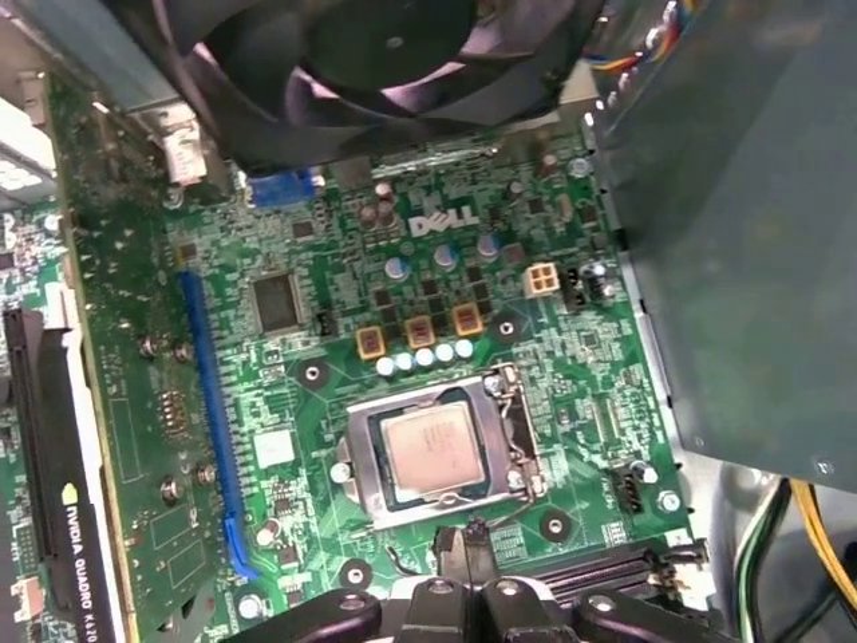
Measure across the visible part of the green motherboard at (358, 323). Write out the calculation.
True span ≈ 17.9 cm
Opposite edges: (89, 366), (623, 281)
Span in pixels = √((623 − 89)² + (366 − 281)²) = 541 px
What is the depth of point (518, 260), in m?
0.203
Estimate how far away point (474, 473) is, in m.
0.191
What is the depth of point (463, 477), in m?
0.191
